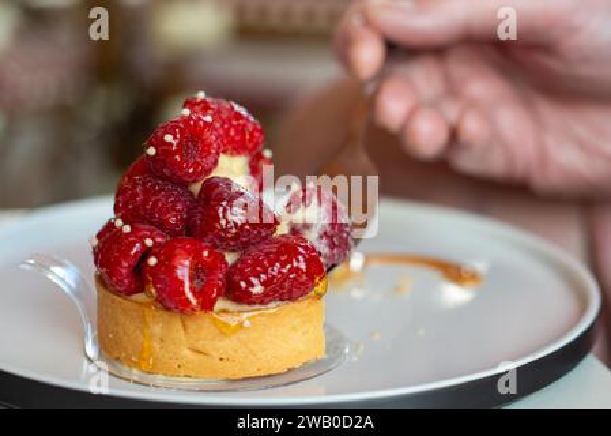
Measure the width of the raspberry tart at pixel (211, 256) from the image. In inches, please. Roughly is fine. about 3 inches
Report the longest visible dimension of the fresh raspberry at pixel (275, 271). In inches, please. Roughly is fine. about 1 inch
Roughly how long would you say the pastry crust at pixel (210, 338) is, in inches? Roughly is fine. about 3 inches
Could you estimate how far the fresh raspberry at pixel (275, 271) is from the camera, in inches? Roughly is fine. about 17 inches
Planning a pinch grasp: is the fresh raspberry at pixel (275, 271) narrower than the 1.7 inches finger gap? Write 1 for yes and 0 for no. 1
